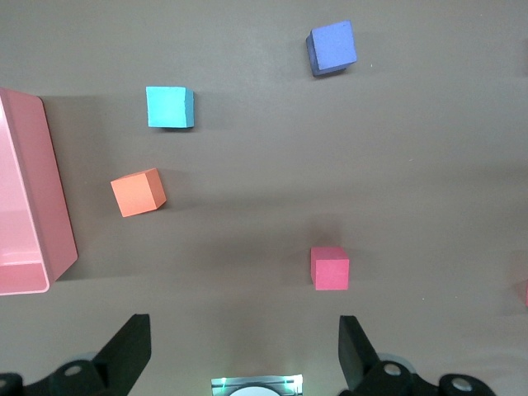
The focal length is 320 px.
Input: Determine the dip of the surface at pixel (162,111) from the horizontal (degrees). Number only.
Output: 0
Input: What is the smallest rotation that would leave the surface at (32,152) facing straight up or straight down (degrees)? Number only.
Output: 84
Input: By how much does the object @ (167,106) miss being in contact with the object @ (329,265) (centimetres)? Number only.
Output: 30
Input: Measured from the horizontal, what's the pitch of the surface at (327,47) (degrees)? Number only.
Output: 2
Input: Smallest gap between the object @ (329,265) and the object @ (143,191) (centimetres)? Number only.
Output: 27
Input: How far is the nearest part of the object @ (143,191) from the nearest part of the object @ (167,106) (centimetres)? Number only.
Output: 7
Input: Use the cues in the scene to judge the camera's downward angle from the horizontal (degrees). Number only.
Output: 76
